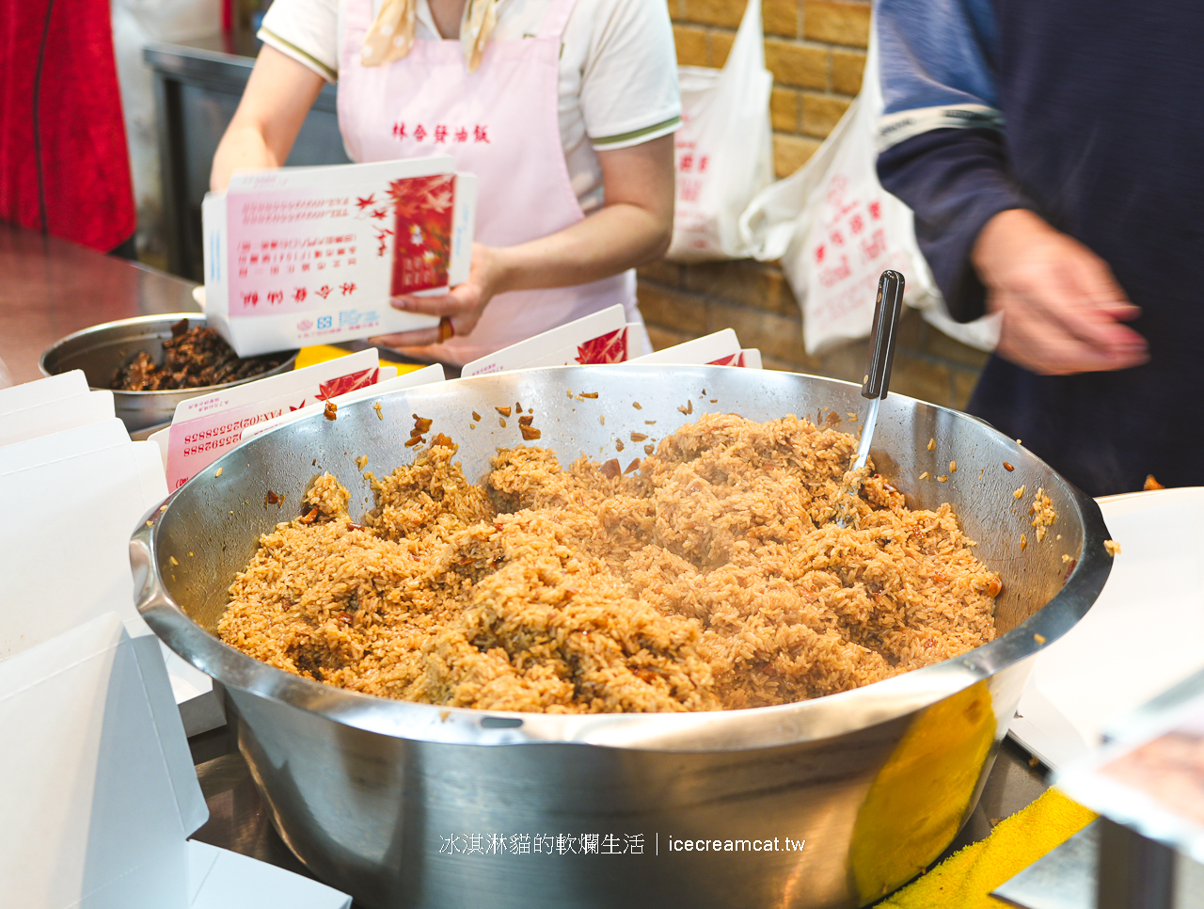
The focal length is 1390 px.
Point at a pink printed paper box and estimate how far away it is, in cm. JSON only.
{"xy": [332, 250], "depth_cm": 127.5}
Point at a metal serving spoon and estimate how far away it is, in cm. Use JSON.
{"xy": [878, 366], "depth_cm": 99.9}
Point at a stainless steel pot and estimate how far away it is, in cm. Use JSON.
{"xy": [123, 352], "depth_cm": 135.6}
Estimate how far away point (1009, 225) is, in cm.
110.6
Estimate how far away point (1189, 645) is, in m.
0.911
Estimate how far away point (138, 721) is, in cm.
80.2
